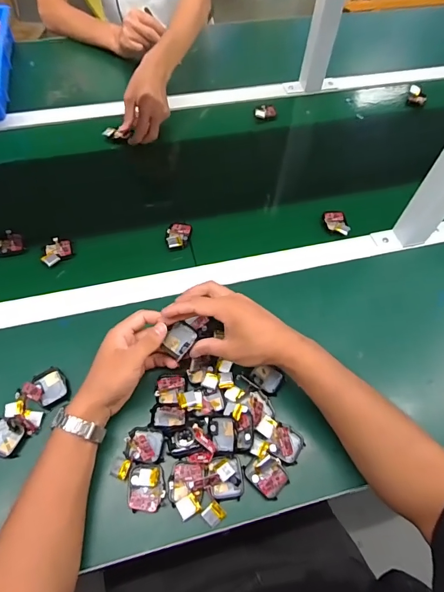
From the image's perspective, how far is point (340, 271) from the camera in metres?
0.534

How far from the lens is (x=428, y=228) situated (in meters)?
0.561

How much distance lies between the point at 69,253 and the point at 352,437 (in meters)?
0.460

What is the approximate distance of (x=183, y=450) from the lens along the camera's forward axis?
42.8cm

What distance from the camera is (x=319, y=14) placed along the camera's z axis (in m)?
0.686

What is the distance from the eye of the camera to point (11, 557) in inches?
12.96

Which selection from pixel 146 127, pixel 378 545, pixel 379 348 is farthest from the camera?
pixel 378 545

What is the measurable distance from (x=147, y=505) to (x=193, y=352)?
0.551 ft

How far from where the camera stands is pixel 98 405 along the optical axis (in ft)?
1.311

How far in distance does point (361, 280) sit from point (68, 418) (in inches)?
16.15

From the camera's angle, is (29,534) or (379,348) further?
(379,348)

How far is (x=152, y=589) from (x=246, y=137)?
1.199m

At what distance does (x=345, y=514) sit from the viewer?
1.017 meters

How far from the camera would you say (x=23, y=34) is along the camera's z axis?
2050 mm

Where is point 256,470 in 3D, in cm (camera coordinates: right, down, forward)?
(3.8, 19.5, 42.0)

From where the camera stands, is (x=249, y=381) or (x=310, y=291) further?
(x=310, y=291)

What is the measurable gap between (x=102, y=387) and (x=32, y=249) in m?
0.287

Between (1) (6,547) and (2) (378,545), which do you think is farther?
(2) (378,545)

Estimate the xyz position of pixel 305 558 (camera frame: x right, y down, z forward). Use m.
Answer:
(0.123, 0.387, 0.556)

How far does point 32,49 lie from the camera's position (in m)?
0.874

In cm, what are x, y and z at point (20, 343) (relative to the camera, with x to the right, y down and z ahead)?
(-28.3, 6.6, 52.9)

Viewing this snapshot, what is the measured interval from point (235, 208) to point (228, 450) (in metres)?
1.085

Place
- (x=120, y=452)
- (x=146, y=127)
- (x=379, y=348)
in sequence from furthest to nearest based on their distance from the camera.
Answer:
(x=146, y=127)
(x=379, y=348)
(x=120, y=452)
